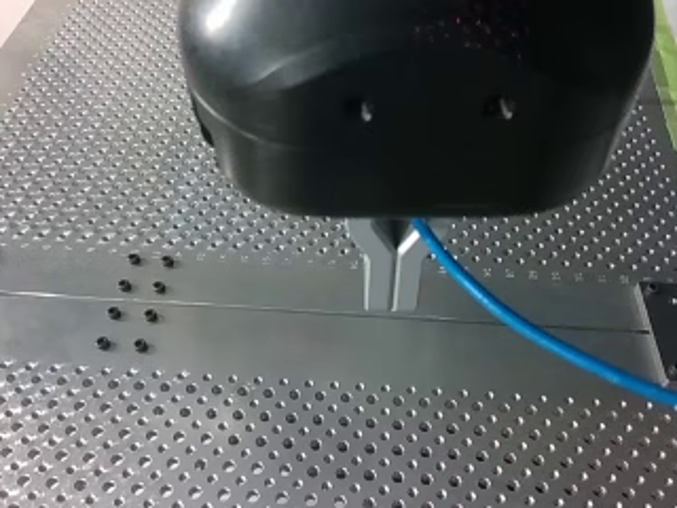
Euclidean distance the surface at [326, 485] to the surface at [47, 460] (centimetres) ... 20
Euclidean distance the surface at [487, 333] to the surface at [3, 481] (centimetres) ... 38
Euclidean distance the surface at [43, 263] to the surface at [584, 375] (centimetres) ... 47
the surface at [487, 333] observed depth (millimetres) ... 529
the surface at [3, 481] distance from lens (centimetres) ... 44
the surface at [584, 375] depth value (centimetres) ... 50
